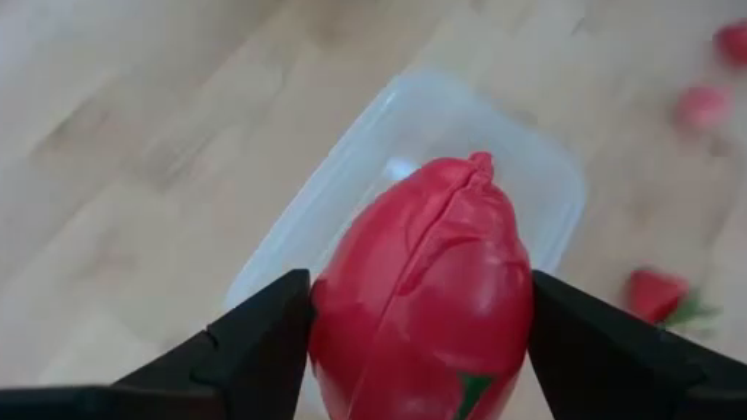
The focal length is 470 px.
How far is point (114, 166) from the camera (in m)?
0.272
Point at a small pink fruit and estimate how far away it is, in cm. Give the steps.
Position in the image: (702, 109)
Edge pixels: (703, 86), (703, 130)
Size in pixels = 130 - 86 = 44 px
Actual size: about 3.0 cm
Depth = focal length * actual size / size in pixels = 470 * 3.0 / 44 = 32.0 cm
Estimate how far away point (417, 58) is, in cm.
32.0
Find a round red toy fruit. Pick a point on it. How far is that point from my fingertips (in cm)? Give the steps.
Where the fingertips would meet: at (422, 295), depth: about 11.0 cm
Round red toy fruit: at (422, 288), depth: about 8.5 cm
Forward = object depth - fingertip depth = 8.5 - 11.0 = -2.5 cm
Right of the fingertips: about -0.2 cm
Down from the fingertips: about -0.6 cm
Total distance = sqrt(forward^2 + right^2 + down^2) = sqrt((-2.5)^2 + (-0.2)^2 + (-0.6)^2) = 2.6 cm
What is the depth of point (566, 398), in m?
0.086
